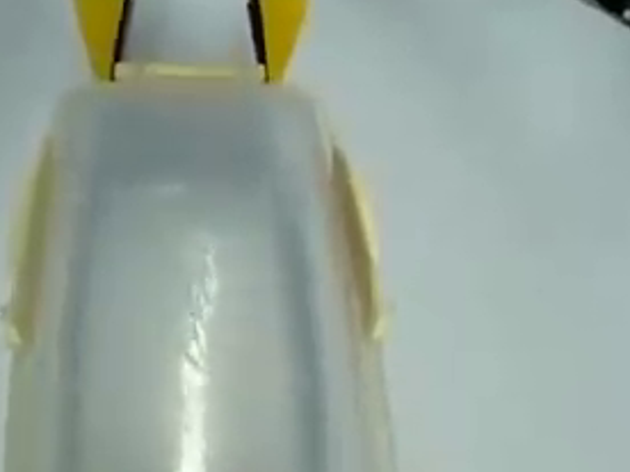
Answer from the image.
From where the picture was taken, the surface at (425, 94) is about fourteen inches away.
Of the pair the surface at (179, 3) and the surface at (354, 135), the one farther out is the surface at (179, 3).
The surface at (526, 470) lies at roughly eight inches from the camera.
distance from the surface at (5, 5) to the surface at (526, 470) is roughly twenty inches
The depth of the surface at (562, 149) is fifteen inches.
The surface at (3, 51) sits eleven inches from the camera.
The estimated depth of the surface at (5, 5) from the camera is thirteen inches.
